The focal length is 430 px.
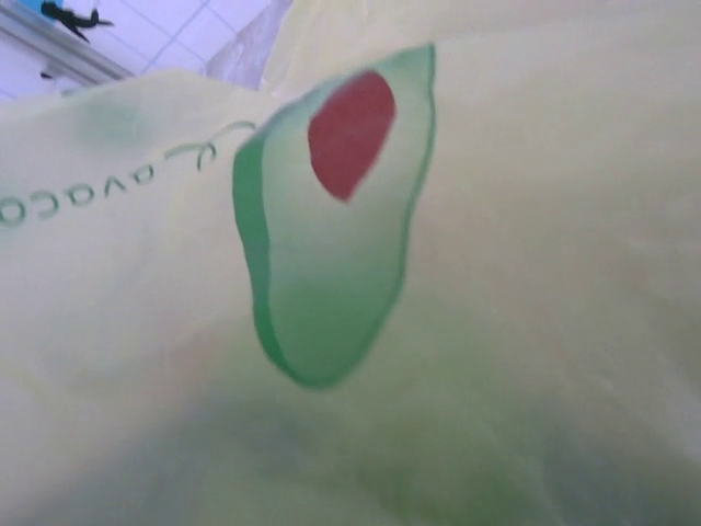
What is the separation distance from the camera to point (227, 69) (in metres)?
0.454

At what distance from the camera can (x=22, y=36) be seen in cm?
49.9

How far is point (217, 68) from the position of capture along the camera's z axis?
1.564 feet

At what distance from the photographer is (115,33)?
0.516 m

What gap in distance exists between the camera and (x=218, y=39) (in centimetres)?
50.5

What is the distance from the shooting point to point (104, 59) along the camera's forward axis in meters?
0.553

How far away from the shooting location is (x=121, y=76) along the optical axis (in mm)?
569

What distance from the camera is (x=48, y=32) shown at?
20.12 inches
